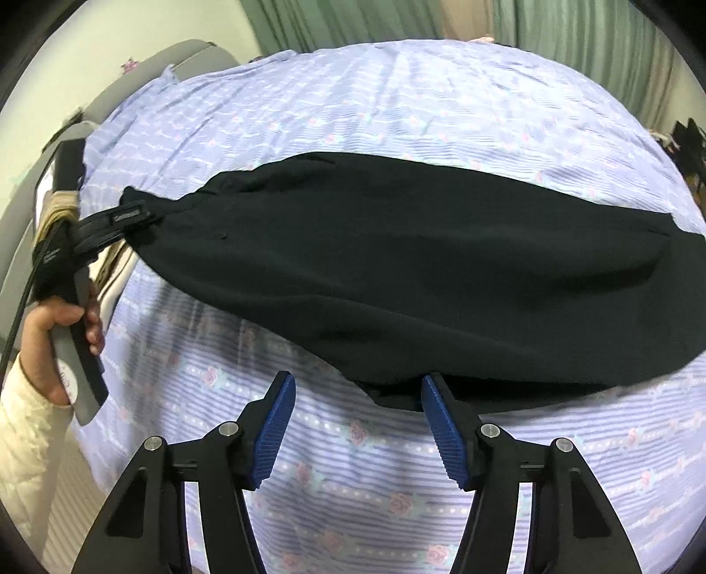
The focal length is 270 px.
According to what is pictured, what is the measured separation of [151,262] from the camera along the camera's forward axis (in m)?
0.20

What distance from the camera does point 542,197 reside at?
227 millimetres

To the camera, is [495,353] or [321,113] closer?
[495,353]

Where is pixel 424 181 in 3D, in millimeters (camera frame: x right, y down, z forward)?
(70, -128, 257)

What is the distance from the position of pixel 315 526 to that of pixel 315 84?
30.15 inches

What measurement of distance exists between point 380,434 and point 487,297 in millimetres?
133

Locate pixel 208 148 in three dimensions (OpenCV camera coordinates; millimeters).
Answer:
(-315, -329, 442)

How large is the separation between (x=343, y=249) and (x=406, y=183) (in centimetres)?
10.3

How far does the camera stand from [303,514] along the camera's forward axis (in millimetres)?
166

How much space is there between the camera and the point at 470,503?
0.15m

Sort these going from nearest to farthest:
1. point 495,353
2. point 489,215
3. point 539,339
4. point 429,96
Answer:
1. point 495,353
2. point 539,339
3. point 489,215
4. point 429,96

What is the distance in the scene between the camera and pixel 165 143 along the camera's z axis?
1.615 ft

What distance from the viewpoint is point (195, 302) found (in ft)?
0.91

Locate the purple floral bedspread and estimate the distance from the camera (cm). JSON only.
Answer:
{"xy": [353, 110], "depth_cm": 37.3}

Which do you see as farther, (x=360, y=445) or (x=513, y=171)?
(x=513, y=171)

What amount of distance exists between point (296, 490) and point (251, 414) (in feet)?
0.46

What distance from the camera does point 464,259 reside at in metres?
0.21

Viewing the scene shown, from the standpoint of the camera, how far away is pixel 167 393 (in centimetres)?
23.7
